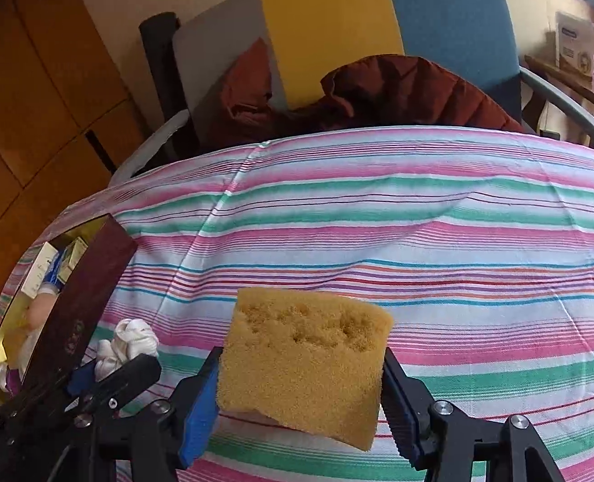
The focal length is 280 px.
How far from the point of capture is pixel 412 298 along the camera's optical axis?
6.25 inches

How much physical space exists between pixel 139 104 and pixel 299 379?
1.599 m

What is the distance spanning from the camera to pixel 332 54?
27.09 inches

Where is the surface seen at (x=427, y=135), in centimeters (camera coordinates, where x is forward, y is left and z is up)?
(29.0, -15.2, 12.9)

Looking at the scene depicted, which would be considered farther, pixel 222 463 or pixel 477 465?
pixel 222 463

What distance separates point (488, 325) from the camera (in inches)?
5.26

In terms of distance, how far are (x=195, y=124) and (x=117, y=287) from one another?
87.8 centimetres

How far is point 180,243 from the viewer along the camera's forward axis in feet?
0.868

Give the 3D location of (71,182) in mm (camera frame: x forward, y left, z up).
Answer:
(876, 940, 287)

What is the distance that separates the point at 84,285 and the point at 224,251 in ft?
0.496

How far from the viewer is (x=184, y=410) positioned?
0.069 metres

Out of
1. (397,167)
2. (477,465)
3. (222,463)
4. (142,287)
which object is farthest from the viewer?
(397,167)

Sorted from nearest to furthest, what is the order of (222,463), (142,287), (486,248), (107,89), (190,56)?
(222,463) < (486,248) < (142,287) < (190,56) < (107,89)

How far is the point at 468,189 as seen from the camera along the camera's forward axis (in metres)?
0.214

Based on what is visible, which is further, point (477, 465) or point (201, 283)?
point (201, 283)

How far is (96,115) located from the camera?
3.153ft

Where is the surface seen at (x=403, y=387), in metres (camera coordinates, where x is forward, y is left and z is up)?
(0.081, -0.037, -0.049)

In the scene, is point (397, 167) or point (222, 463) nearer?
point (222, 463)

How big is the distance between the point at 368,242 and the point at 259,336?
12.2 centimetres

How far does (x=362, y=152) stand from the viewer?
0.291 metres

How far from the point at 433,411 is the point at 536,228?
7.82 inches

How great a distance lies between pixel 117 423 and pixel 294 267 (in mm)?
155

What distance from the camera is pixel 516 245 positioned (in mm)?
164
